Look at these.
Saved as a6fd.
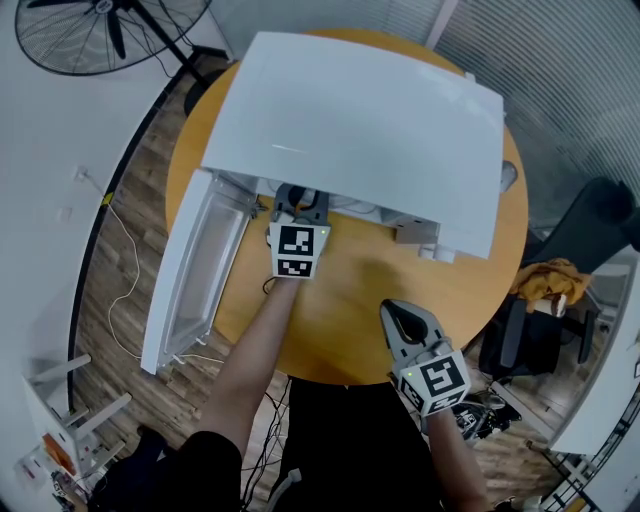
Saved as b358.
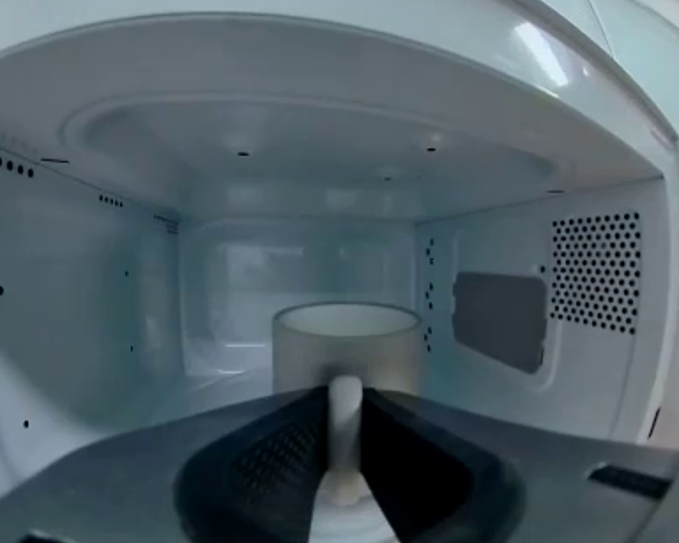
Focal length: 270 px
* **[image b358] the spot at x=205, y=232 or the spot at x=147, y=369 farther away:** The spot at x=205, y=232.
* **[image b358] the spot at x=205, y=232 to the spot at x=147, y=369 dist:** 0.152m.
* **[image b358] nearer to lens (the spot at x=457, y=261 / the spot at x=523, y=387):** The spot at x=523, y=387.
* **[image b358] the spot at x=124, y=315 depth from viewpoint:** 0.171m.
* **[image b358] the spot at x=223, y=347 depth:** 0.280m.
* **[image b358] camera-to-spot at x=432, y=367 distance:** 0.298m.
